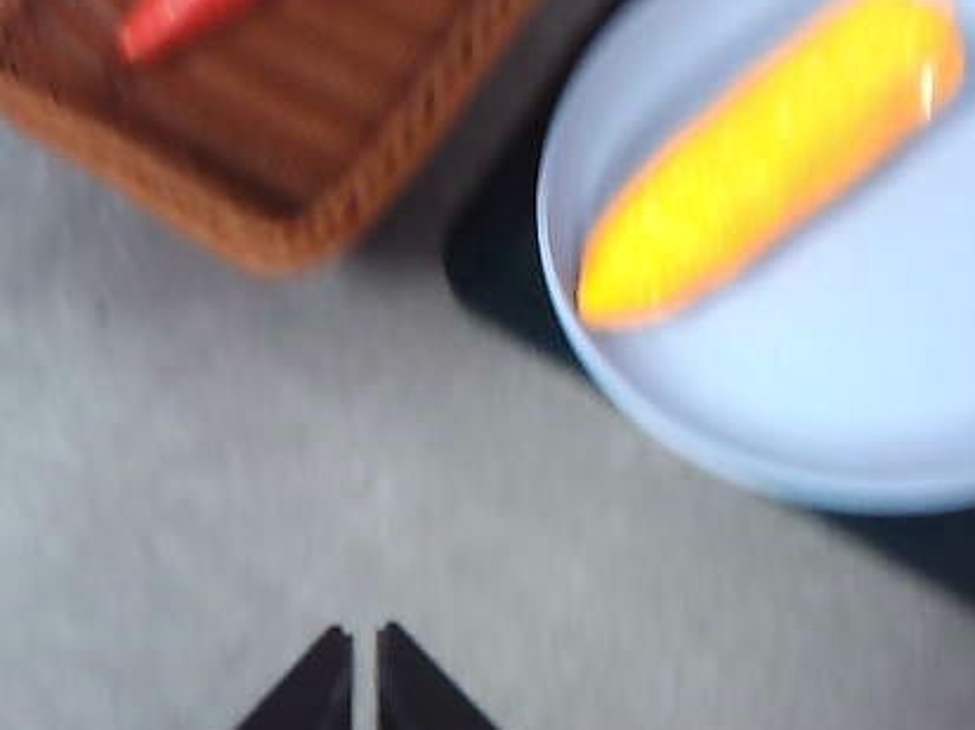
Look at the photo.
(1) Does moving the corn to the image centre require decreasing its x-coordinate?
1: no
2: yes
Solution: 2: yes
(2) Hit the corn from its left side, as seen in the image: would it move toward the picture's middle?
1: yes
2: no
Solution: 2: no
